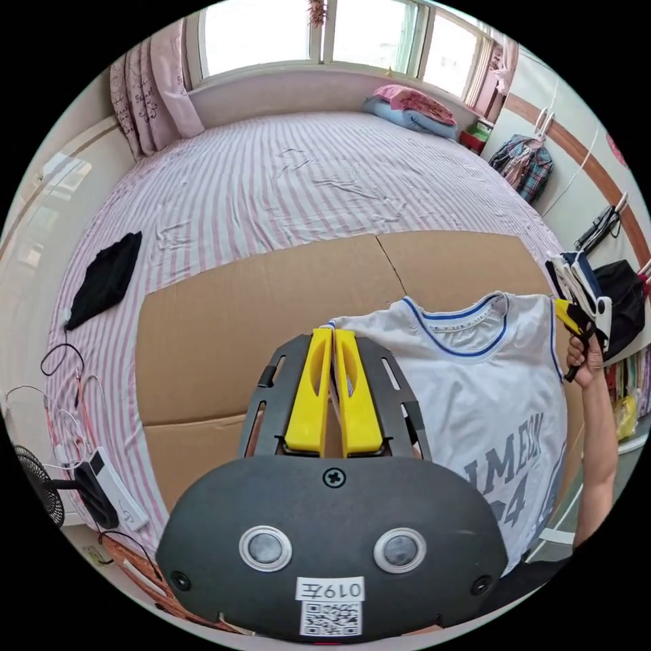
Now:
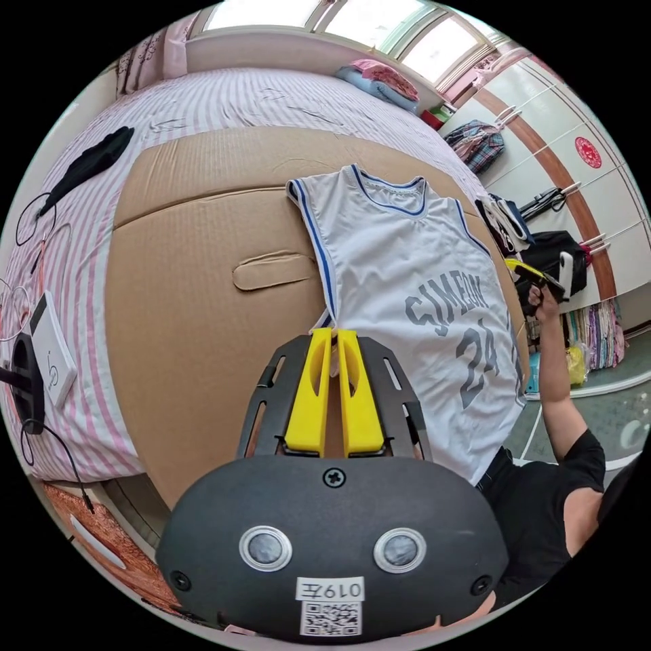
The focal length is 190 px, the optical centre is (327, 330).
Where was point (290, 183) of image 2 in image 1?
hidden
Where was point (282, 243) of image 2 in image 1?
hidden
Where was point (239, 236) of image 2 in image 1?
hidden
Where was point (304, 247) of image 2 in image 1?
hidden
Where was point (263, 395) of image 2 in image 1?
on the gripper
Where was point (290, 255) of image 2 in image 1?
hidden
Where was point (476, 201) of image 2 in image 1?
[547, 264]
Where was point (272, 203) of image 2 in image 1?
hidden
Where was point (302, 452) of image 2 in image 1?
on the gripper
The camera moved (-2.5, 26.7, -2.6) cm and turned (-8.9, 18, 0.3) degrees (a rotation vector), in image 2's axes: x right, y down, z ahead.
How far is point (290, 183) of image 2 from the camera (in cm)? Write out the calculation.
In image 1: hidden, so can't triangulate
Depth: about 22.7 cm
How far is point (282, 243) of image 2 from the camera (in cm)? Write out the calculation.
In image 1: hidden, so can't triangulate
Depth: about 22.0 cm
